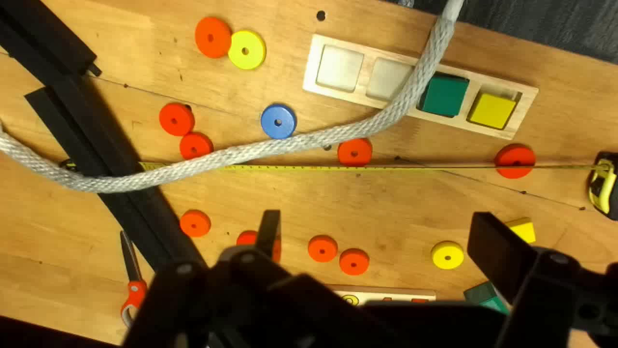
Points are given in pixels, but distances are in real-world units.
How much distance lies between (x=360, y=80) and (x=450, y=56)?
85 millimetres

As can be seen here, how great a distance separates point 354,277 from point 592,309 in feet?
1.22

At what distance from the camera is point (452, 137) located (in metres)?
0.37

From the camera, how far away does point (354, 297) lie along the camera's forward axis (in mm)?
475

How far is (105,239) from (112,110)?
193 millimetres

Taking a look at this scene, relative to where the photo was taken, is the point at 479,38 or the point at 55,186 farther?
the point at 55,186

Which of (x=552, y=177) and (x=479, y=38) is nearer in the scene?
(x=479, y=38)

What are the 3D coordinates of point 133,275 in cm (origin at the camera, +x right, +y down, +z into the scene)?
(-25.1, 14.1, 50.2)

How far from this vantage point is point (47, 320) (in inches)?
23.00

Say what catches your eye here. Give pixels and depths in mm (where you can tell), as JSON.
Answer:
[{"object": "green square", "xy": [444, 95], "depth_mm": 326}, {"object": "loose yellow square", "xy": [526, 231]}, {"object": "grey rope", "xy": [309, 140]}]

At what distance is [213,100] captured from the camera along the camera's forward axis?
0.38 m

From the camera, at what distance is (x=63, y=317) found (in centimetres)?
57.7

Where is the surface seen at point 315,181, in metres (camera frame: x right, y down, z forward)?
(0.006, 0.007, 0.412)

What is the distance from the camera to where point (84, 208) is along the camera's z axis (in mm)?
466

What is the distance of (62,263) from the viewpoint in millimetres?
520

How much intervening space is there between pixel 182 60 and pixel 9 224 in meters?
0.37

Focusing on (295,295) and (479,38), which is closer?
(295,295)

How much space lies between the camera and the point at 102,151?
0.39 meters
